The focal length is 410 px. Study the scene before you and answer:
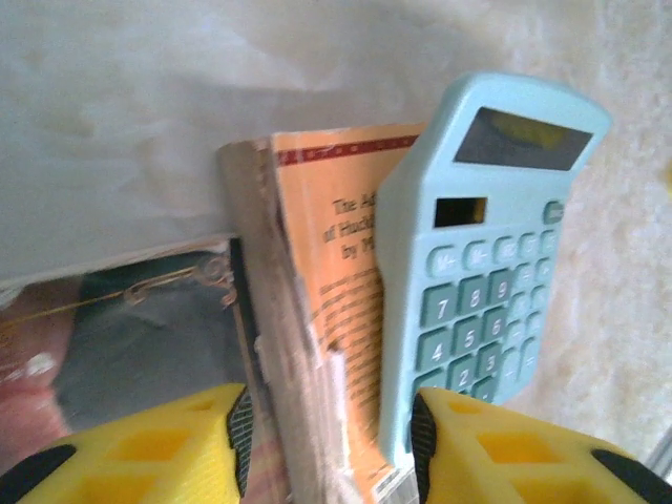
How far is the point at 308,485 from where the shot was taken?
15.3 cm

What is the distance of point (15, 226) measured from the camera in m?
0.11

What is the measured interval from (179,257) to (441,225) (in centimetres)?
8.6

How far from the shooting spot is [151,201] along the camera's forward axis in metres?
0.13

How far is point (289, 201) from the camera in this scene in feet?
0.41

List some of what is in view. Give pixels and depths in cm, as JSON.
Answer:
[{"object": "book", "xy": [336, 273], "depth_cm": 14.5}]

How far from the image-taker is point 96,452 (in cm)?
6.3

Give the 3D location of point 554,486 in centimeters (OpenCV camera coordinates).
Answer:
(3.2, 3.3, 5.9)

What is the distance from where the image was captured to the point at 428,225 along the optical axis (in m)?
0.14

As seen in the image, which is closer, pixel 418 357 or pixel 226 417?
pixel 226 417

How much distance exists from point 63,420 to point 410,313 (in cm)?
10.7

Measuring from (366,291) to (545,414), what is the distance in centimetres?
21.7

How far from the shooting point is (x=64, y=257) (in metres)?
0.12

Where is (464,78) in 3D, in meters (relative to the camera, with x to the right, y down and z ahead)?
(0.039, -0.051, 0.117)

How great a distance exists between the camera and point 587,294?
0.31 metres

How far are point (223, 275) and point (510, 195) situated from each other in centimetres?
11.5

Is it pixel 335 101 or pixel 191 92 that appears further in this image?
pixel 335 101

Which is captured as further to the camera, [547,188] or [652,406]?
[652,406]
